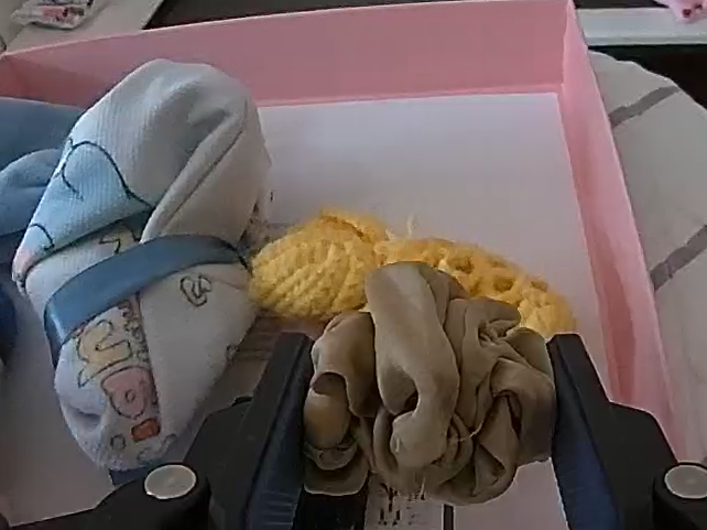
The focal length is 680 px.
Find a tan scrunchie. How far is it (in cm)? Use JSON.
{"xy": [432, 395], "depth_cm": 9.6}
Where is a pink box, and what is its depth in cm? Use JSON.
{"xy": [530, 131], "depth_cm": 29.7}
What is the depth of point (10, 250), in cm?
23.9
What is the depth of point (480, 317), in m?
0.110
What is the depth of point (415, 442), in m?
0.095
